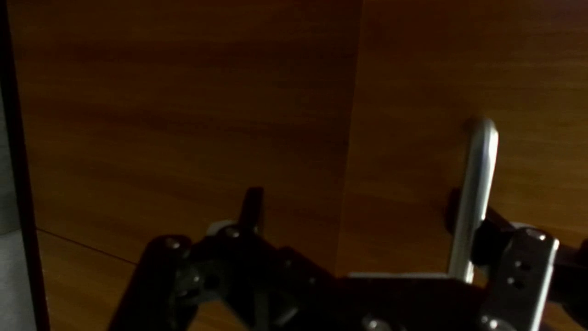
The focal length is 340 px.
Prompt: Taking depth into account, what's the distance between the spot at pixel (364, 310) and the spot at pixel (123, 56)? Reply in plain English.
Response: The distance of the spot at pixel (364, 310) from the spot at pixel (123, 56) is about 527 mm.

Prompt: Which is further off, the spot at pixel (280, 214) or the spot at pixel (364, 310)? Reply in plain English.
Response: Ranking the spot at pixel (280, 214) and the spot at pixel (364, 310) by depth, the farther comes out as the spot at pixel (280, 214).

Prompt: Taking depth into account, what's the distance between the spot at pixel (65, 58) and the spot at pixel (323, 162)? Reply in plain English.
Response: The straight-line distance between the spot at pixel (65, 58) and the spot at pixel (323, 162) is 463 mm.

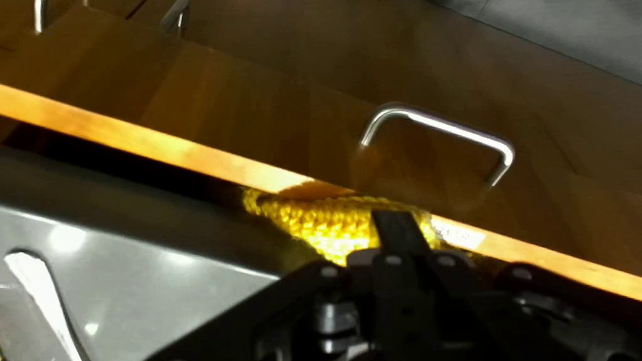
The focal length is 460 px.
Prompt: Taking depth into account, what's the distance between the spot at pixel (234, 245) and the partly open wooden drawer seen at (262, 126)? Reply in plain English.
Response: The distance of the spot at pixel (234, 245) from the partly open wooden drawer seen at (262, 126) is about 66 mm.

Prompt: Which is further off, the fork seen at (54, 308) or the spot at pixel (4, 78)? Reply in plain English.
Response: Ranking the fork seen at (54, 308) and the spot at pixel (4, 78) by depth, the farther comes out as the fork seen at (54, 308).

Prompt: Taking depth into account, what's the distance between the spot at pixel (101, 52) and the fork seen at (54, 308)? Reply in plain English.
Response: The straight-line distance between the spot at pixel (101, 52) and the fork seen at (54, 308) is 146 mm.

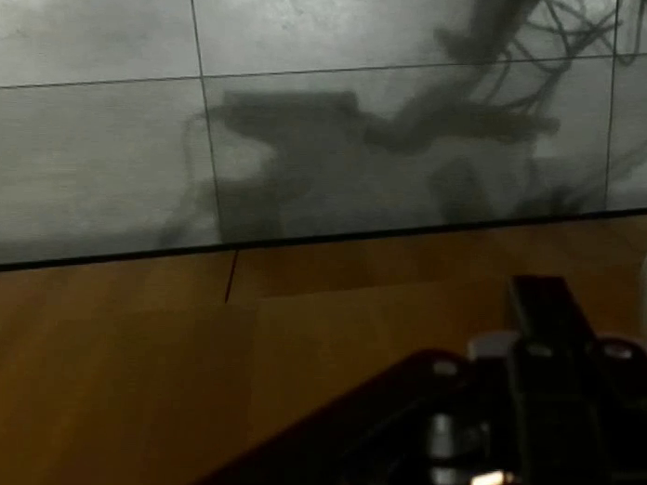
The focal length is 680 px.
Prompt: Taking depth into account, what's the distance between the spot at pixel (240, 43) and the spot at pixel (103, 200)? Reply in plain English.
Response: The distance of the spot at pixel (240, 43) from the spot at pixel (103, 200) is about 337 mm.

Prompt: Which is further off, the spot at pixel (487, 469) or the spot at pixel (574, 5)? Reply in plain English.
Response: Ranking the spot at pixel (487, 469) and the spot at pixel (574, 5) by depth, the farther comes out as the spot at pixel (574, 5).

Prompt: Taking depth into account, what's the distance between the spot at pixel (429, 40) and the spot at pixel (487, 469)? Reply in plain English.
Response: The straight-line distance between the spot at pixel (429, 40) and the spot at pixel (487, 469) is 1004 mm.

